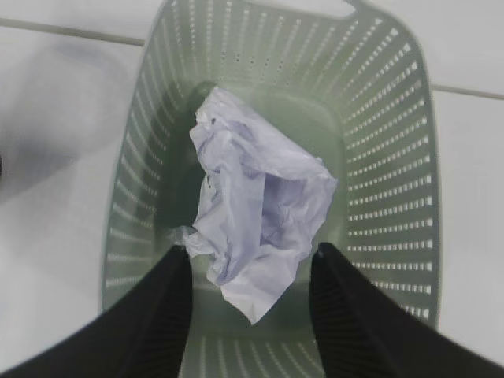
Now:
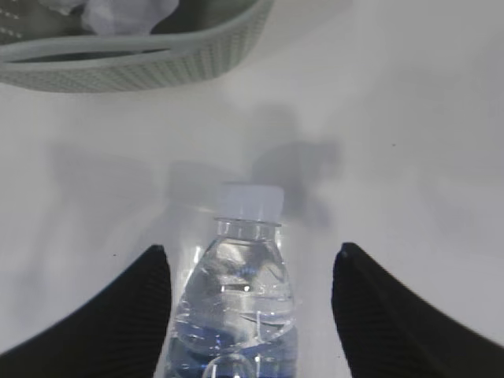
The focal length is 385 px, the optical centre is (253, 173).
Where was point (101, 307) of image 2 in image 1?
on the gripper
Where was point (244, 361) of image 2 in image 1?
out of view
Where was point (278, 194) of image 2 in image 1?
out of view
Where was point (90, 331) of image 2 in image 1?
on the gripper
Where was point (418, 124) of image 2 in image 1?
out of view
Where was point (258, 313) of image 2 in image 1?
out of view
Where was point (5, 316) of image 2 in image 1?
out of view
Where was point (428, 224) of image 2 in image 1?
out of view
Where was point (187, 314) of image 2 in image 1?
out of view
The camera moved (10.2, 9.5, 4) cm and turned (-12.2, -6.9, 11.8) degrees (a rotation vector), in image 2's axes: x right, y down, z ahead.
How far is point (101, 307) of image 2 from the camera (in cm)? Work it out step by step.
Match in image 1: it moves with the camera, so can't triangulate
Depth by eye ≈ 8.2 cm
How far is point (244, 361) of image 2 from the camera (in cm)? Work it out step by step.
Match in image 1: out of view, so can't triangulate
Depth by eye ≈ 16.1 cm
